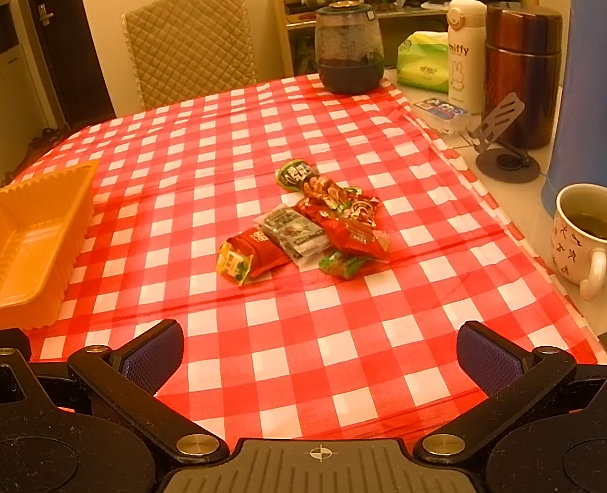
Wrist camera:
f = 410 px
checking depth order, pixel (359, 79) or pixel (451, 465) nearer the camera?
Answer: pixel (451, 465)
How far is pixel (63, 43) from me, looking through this camera, in mm?
Answer: 2698
Judging from the image, how far is pixel (37, 193) from pixel (319, 284), in mm?
Answer: 448
Depth to pixel (453, 105), please. Measure in mm.
Answer: 633
which is nearer, pixel (37, 193) or pixel (319, 284)
Answer: pixel (319, 284)
what is distance of pixel (234, 386) to the camera
Measure in mm.
Answer: 319
